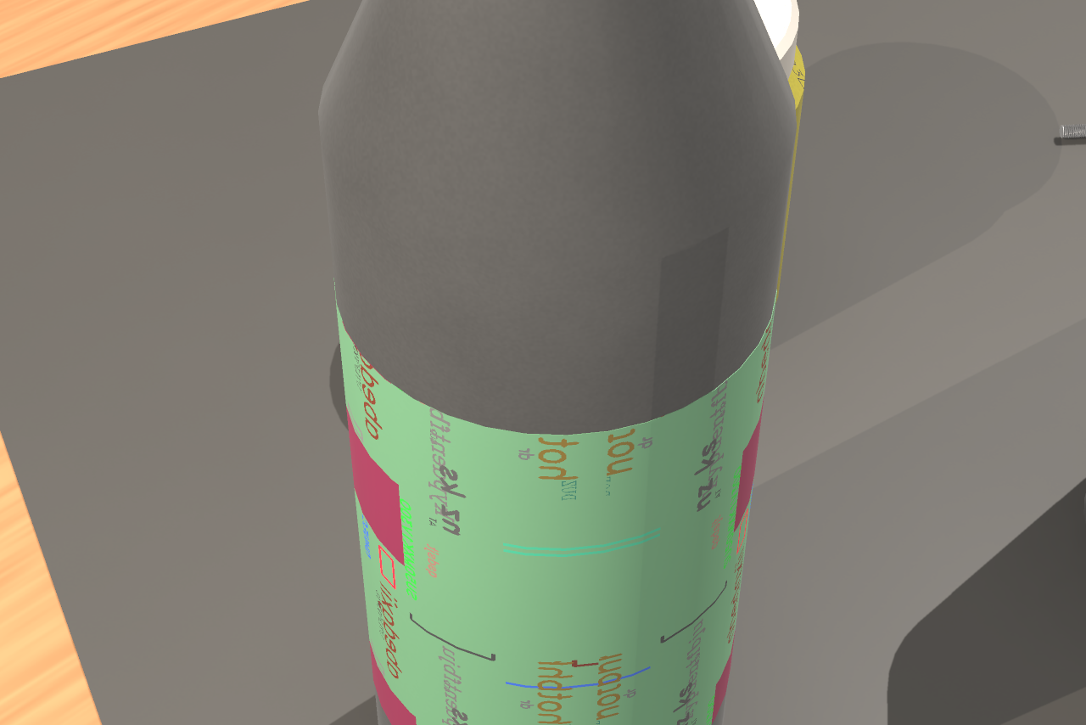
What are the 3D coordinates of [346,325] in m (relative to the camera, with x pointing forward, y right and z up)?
(0.329, -0.033, 0.006)

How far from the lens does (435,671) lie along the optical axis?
373mm

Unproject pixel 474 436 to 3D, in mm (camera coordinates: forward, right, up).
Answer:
(318, -11, -12)

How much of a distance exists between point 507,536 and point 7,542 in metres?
0.202

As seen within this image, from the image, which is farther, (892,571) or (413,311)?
(892,571)

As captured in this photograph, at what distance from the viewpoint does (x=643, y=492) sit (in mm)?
329

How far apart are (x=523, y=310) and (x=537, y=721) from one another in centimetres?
10.8

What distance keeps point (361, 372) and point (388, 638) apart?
0.073 meters

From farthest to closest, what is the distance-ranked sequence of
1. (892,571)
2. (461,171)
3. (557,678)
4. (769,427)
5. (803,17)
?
(803,17) > (769,427) > (892,571) > (557,678) > (461,171)

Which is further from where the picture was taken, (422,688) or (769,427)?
(769,427)

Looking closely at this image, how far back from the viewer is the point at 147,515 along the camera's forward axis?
0.497 m

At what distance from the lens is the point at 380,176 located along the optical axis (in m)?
0.295

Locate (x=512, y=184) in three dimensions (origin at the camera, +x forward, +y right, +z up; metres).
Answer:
(0.284, -0.004, 0.026)

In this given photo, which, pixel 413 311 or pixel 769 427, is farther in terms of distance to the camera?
pixel 769 427

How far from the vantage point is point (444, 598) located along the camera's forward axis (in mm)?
354

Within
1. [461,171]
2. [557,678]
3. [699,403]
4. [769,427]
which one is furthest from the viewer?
[769,427]

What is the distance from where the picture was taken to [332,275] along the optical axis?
21.96 inches

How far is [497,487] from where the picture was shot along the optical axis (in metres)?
0.326

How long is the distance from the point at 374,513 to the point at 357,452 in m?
0.012

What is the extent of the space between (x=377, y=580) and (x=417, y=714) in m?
0.034

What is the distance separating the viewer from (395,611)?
371 millimetres

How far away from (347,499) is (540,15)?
0.806 feet

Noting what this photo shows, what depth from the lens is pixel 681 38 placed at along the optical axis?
28.2 centimetres
